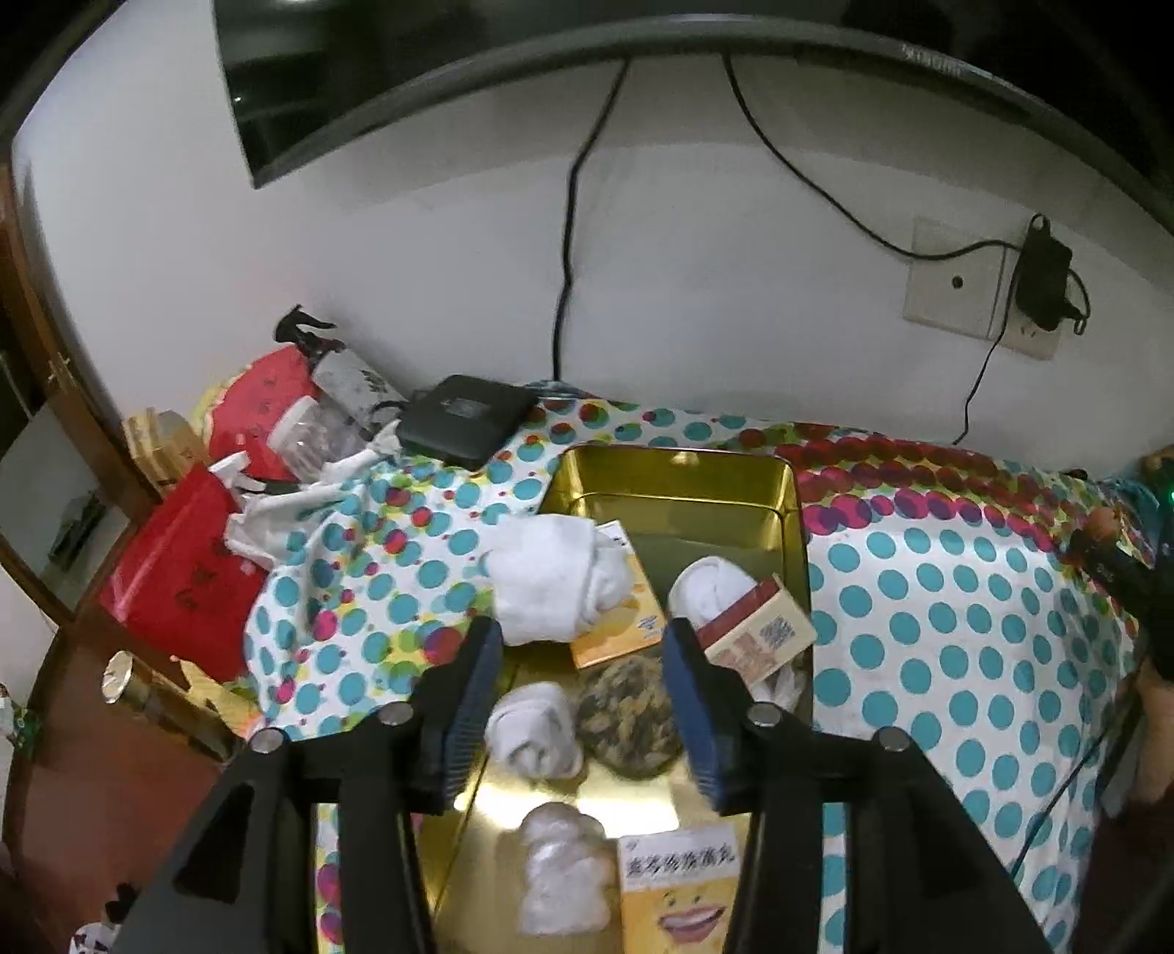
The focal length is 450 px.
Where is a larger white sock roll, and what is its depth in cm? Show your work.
Pixel: (550, 579)
Opposite edges: (489, 582), (630, 572)
Size in pixels = sqrt((630 - 489)^2 + (582 - 572)^2) = 141 px
Physical size: about 6.6 cm
Depth = focal length * physical size / size in pixels = 450 * 6.6 / 141 = 21.1 cm
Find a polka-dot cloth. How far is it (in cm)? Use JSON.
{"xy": [953, 588], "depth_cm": 23.4}
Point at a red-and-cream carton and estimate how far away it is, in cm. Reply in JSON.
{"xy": [763, 631], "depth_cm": 17.3}
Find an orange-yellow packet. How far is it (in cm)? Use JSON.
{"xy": [623, 624], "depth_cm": 22.9}
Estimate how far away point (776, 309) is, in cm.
31.2
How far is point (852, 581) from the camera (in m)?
0.259
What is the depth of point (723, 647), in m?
0.175
